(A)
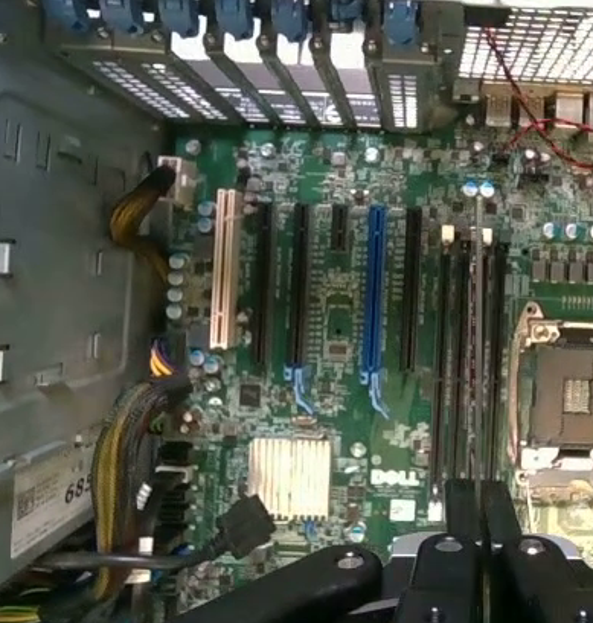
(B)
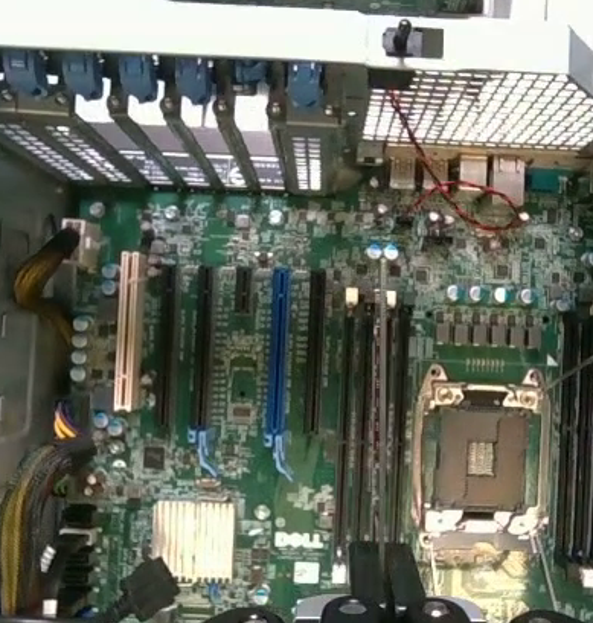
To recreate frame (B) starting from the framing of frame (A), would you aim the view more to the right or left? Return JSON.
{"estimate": "right"}
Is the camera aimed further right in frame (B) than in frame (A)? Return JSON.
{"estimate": "yes"}
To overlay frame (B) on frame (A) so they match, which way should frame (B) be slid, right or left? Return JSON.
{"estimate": "right"}
